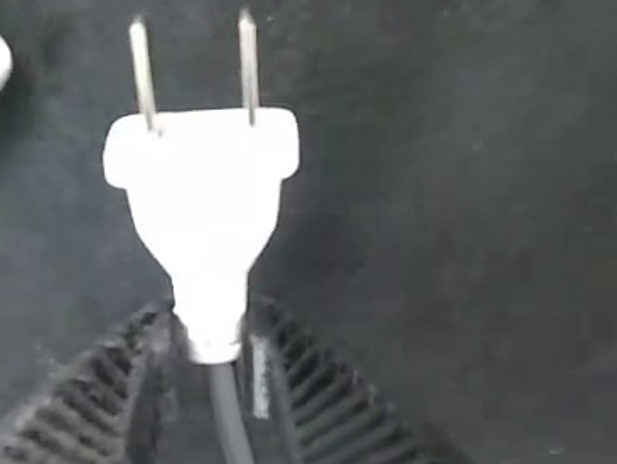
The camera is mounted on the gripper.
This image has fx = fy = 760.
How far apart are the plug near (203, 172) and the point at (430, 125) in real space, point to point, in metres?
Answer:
About 0.051 m, straight-line.
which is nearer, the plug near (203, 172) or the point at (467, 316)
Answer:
The plug near (203, 172) is closer to the camera.
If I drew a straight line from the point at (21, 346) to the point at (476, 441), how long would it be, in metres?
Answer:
I get 0.092 m.
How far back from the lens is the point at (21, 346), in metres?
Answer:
Roughly 0.146 m.
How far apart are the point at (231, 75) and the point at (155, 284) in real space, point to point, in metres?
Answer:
0.042 m or so.
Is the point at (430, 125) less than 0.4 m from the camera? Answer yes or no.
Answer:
yes
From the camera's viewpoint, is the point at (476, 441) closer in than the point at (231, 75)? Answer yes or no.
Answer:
no
